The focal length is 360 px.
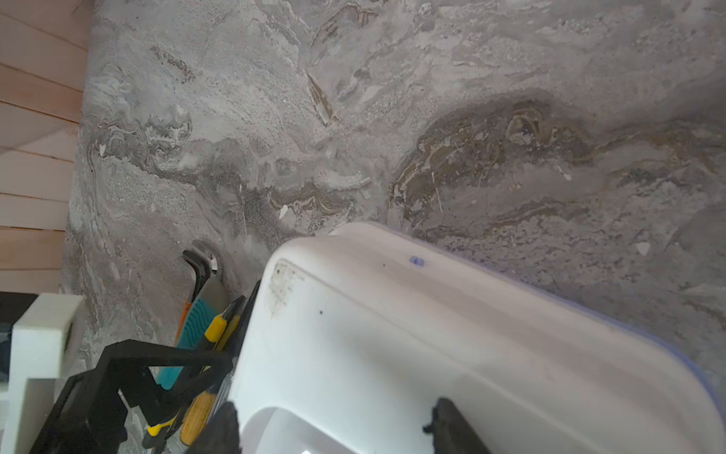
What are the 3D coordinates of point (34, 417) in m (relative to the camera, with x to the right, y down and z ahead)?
(-0.174, 0.095, 0.178)

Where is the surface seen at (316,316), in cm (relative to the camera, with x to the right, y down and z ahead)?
(-1.7, 2.9, 12.3)

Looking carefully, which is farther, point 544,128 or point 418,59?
point 418,59

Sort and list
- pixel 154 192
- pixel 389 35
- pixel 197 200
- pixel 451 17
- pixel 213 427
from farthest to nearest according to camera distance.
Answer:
1. pixel 154 192
2. pixel 197 200
3. pixel 389 35
4. pixel 451 17
5. pixel 213 427

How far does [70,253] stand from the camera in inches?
21.04

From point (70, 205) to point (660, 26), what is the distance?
2.386ft

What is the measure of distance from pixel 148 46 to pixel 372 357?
52.3cm

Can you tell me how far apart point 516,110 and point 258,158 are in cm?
21.9

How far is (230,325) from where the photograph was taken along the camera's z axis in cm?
31.0

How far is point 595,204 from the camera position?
197 millimetres

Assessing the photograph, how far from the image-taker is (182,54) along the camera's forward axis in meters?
0.408

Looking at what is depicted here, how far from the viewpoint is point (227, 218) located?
1.133 ft

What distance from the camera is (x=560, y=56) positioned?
0.210m

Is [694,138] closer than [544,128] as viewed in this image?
Yes

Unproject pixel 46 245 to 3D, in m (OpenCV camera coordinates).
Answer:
(-0.567, 0.031, 0.595)

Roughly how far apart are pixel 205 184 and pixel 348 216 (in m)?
0.185

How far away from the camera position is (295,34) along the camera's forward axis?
0.316 m

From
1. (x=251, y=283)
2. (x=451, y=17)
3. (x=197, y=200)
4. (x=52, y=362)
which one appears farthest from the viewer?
(x=197, y=200)

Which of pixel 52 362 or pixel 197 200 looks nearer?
pixel 52 362

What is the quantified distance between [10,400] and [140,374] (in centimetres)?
9.3

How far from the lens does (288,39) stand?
0.320 meters

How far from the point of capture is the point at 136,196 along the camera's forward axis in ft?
1.440

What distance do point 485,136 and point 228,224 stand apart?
0.245 metres
